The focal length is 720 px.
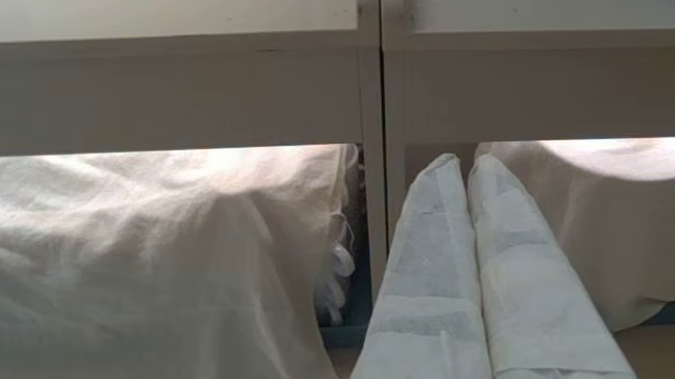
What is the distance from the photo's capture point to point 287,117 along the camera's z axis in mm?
529

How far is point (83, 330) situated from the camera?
831 millimetres

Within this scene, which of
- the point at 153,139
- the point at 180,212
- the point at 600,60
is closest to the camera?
the point at 600,60

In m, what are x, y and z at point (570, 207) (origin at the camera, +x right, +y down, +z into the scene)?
(0.250, 0.019, 0.748)

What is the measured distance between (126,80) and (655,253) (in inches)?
22.53

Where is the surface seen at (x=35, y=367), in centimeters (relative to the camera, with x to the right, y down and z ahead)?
(-34.4, 20.6, 85.2)

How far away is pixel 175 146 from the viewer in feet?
1.813

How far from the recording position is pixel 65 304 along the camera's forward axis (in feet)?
2.688

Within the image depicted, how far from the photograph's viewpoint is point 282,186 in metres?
0.776

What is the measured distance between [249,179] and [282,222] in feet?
0.189

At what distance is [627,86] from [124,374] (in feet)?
2.079

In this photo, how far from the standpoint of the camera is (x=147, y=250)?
0.790m

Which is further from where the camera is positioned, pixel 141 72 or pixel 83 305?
pixel 83 305

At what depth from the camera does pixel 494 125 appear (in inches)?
20.79

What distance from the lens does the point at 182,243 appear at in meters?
0.782

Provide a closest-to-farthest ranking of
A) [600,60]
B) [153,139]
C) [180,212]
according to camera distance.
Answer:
[600,60] < [153,139] < [180,212]

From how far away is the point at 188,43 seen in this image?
1.589 feet

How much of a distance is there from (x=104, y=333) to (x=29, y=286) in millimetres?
94

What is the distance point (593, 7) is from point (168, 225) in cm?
49.1

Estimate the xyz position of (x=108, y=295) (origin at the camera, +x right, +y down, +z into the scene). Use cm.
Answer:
(-24.8, 11.8, 81.2)

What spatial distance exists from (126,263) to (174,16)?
0.376 metres

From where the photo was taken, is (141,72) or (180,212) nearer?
(141,72)

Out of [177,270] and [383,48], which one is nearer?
[383,48]
